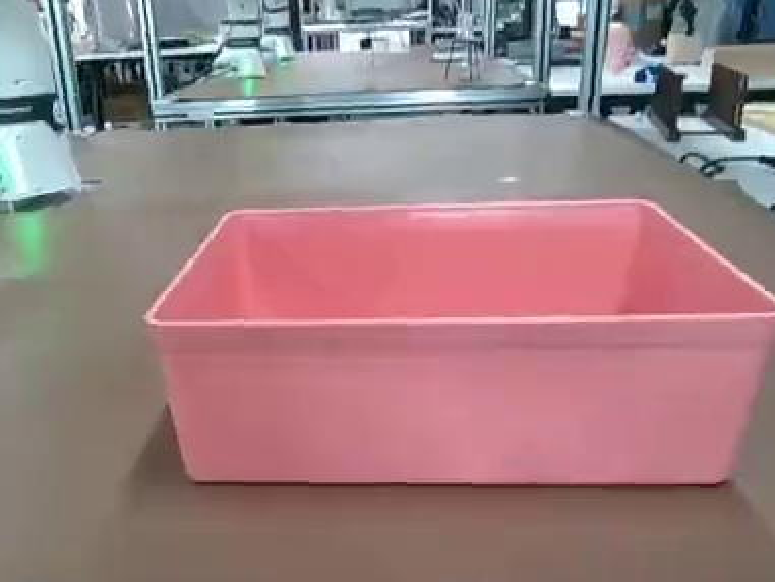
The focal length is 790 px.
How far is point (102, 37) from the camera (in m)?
5.723
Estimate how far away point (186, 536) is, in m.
0.406
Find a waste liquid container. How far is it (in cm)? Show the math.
Position in the image: (460, 408)
Edge pixels: (155, 342), (773, 342)
Span in the image = 773 - 155 = 618 px
Actual span ≈ 30.3 cm
Distance = focal length × actual span / span in the image = 790 × 30.3 / 618 = 38.7 cm
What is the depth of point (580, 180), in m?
1.125
